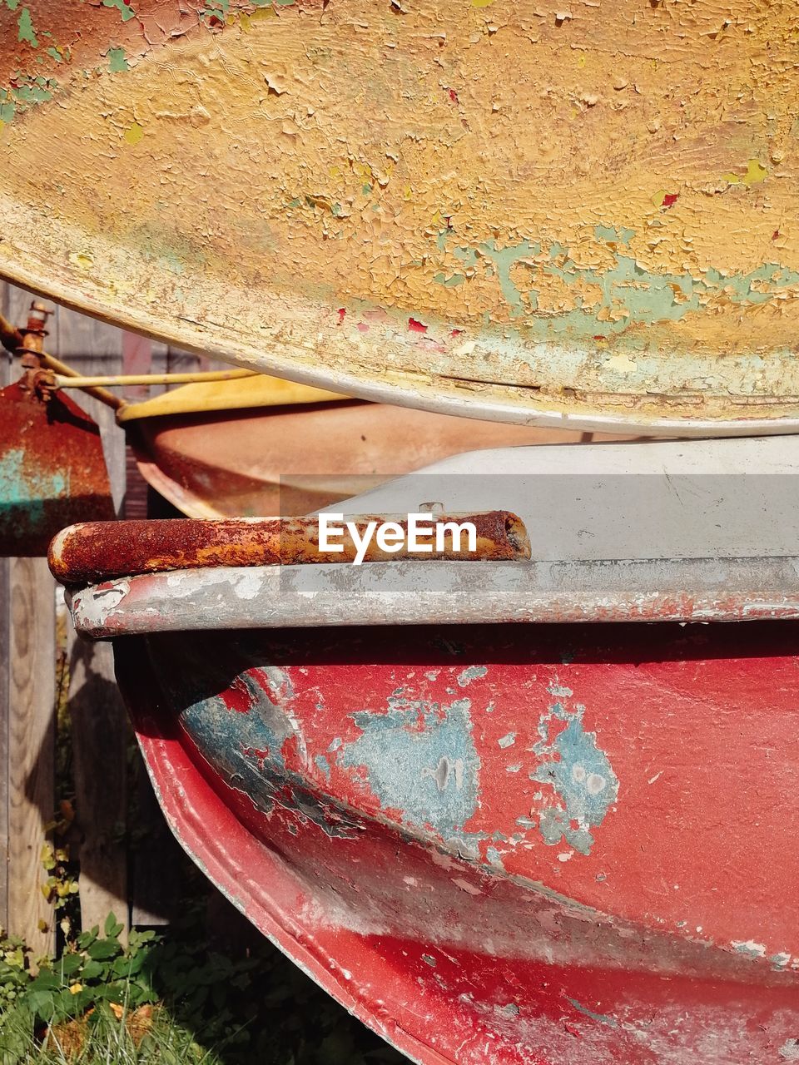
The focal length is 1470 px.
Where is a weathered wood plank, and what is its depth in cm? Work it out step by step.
Position in the image: (29, 744)
Edge pixels: (32, 558), (35, 954)
Span in pixels = √((35 - 32)² + (954 - 558)²) = 396 px
Real span ≈ 95.0 cm
Distance from the camera = focal length × real span / span in pixels = 1470 × 95.0 / 396 = 352.7 cm
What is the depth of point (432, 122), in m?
2.33
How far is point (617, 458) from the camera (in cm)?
222.7
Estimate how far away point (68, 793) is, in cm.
360.6
